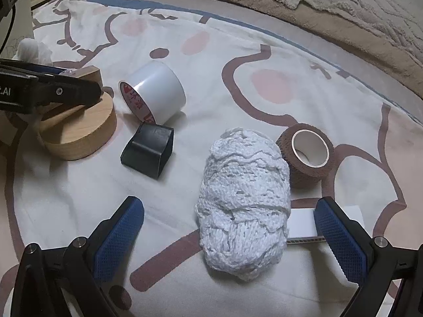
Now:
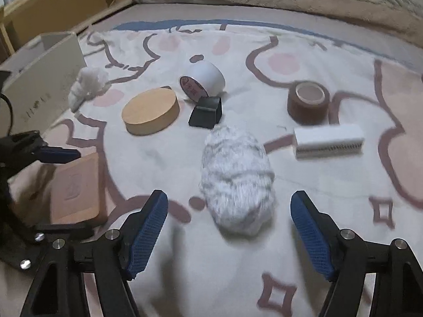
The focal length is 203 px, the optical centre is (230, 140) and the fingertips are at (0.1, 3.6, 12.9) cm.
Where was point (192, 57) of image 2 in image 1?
[154, 49]
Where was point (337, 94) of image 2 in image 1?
[338, 149]
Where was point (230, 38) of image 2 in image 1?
[209, 36]
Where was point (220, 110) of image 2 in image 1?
[170, 148]
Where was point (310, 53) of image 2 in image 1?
[309, 78]
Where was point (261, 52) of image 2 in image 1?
[245, 63]
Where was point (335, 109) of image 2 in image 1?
[332, 171]
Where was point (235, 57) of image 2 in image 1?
[210, 62]
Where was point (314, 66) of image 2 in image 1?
[312, 98]
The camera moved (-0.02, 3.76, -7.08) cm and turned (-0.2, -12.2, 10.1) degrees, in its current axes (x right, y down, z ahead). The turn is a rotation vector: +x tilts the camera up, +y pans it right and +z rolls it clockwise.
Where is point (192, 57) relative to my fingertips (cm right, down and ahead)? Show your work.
Match in image 1: (154, 49)
Lens distortion: too large to triangulate
Estimated depth ≈ 29.1 cm
Right of the camera ≈ -5.9 cm
Down from the camera ≈ -12.9 cm
Offset = (right, down, depth) - fingertips = (-5.9, -12.9, 29.1) - (0.1, 3.6, 12.9) = (-6.0, -16.5, 16.2) cm
Between the fingers? no
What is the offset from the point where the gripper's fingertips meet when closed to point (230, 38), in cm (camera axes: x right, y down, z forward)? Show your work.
Match in image 1: (209, 36)
Lens distortion: too large to triangulate
Estimated depth ≈ 29.6 cm
Right of the camera ≈ -0.1 cm
Down from the camera ≈ -16.2 cm
Offset = (right, down, depth) - fingertips = (-0.1, -16.2, 29.6) - (0.1, 3.6, 12.9) = (-0.2, -19.8, 16.7) cm
Between the fingers? no
